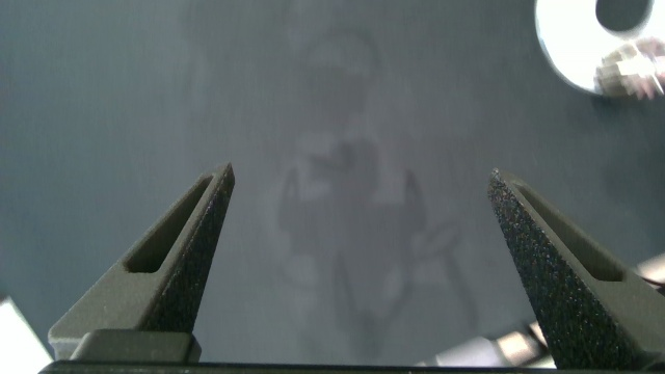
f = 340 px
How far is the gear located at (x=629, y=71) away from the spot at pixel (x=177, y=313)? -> 13 inches
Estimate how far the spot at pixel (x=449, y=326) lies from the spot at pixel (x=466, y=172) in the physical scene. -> 6 inches
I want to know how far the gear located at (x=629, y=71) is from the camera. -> 10 inches
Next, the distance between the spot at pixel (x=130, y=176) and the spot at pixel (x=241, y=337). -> 7 inches
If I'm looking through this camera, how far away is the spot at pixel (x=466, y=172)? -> 12 inches
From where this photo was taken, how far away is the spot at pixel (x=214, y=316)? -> 13 inches
